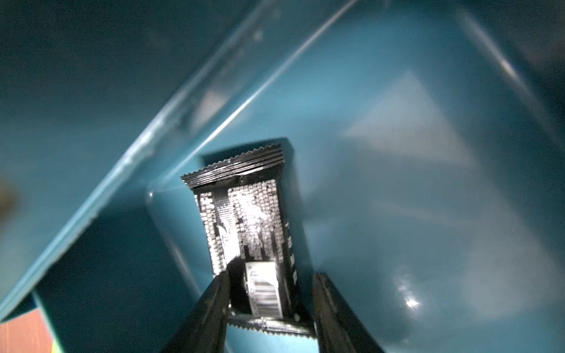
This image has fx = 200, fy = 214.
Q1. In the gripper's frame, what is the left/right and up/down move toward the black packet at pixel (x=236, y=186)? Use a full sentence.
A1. Aligning the claw with the black packet at pixel (x=236, y=186) in the gripper's frame takes 2.0cm to the left and 4.0cm up.

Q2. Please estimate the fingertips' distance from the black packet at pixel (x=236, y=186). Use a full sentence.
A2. Measured from the fingertips, the black packet at pixel (x=236, y=186) is 4.9cm away.

